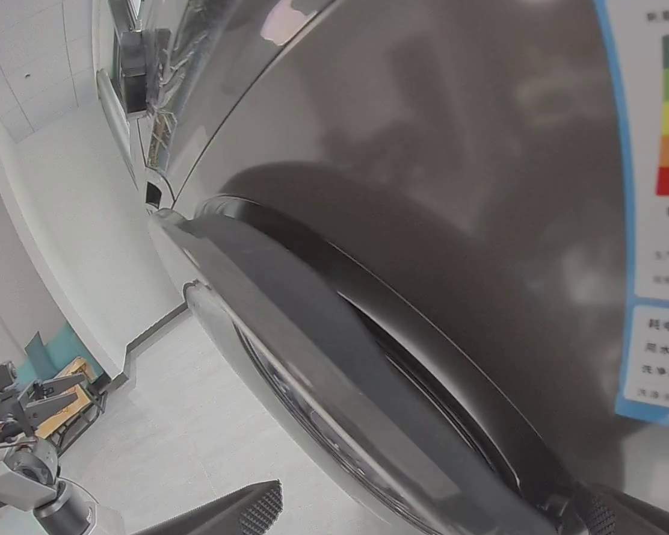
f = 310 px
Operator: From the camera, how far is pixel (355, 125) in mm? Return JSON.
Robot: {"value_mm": 73}
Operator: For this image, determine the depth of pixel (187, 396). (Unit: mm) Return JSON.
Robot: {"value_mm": 1659}
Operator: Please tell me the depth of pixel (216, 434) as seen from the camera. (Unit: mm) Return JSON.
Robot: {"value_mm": 1197}
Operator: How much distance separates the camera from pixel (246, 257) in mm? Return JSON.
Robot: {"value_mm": 105}
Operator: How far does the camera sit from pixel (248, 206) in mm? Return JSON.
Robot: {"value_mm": 146}
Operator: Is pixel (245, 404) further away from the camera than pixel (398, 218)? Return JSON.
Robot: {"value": true}
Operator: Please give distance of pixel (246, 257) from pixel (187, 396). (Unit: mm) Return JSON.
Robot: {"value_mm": 1893}
